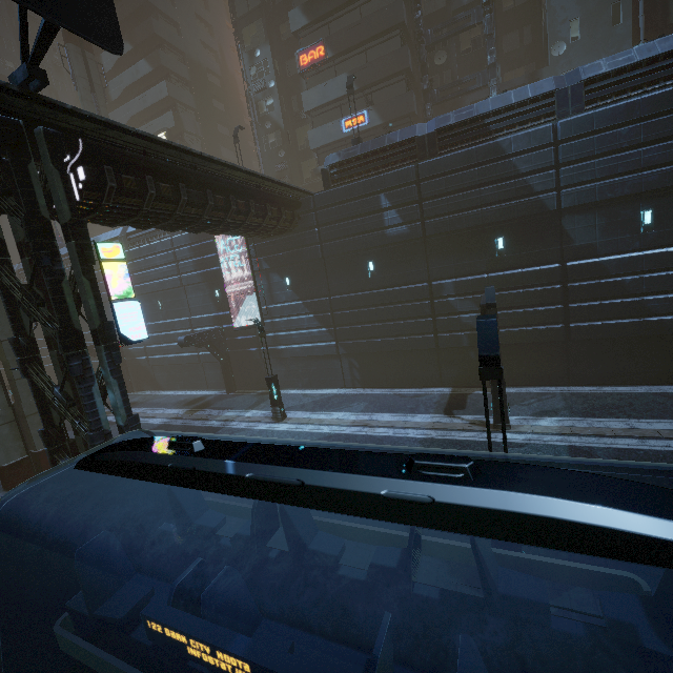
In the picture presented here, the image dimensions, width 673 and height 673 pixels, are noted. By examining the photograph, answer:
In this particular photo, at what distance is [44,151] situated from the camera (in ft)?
29.7

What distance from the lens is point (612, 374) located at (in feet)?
51.2

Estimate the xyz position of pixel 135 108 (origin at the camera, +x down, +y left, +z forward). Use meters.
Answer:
(-25.96, 22.97, 38.38)

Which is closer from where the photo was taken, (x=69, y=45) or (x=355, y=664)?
(x=355, y=664)

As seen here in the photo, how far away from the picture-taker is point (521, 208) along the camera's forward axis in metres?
15.5

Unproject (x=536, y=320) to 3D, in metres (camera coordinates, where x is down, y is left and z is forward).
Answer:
(-0.78, -9.65, 16.20)

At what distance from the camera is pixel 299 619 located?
148 inches

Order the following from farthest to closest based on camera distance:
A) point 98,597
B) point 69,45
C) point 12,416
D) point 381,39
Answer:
point 69,45 → point 381,39 → point 12,416 → point 98,597

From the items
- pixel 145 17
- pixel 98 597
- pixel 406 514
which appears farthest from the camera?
pixel 145 17

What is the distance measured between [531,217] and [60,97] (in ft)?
235

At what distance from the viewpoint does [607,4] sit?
2183 centimetres

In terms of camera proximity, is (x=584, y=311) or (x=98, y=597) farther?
(x=584, y=311)

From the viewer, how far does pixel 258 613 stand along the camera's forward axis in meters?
3.29

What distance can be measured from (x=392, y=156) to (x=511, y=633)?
19331 mm

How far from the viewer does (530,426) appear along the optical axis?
13.2 m

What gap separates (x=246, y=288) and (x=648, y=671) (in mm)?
23032

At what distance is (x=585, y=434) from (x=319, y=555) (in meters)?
12.3

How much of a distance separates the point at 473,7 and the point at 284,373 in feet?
93.4

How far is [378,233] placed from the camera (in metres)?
18.5

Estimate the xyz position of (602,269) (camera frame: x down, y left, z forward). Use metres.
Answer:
(-2.93, -11.65, 14.77)

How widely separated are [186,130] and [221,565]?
45418mm

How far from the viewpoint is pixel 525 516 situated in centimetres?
212

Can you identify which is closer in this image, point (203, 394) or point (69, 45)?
point (203, 394)
